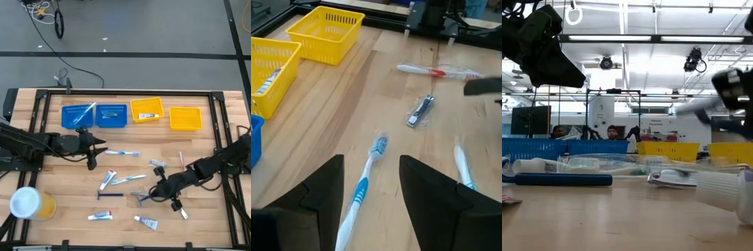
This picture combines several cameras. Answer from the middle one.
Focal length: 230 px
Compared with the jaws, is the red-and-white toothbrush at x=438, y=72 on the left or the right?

right

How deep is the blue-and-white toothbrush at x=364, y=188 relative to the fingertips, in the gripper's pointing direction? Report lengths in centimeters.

approx. 11.9 centimeters

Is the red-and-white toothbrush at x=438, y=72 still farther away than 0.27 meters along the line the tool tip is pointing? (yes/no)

yes

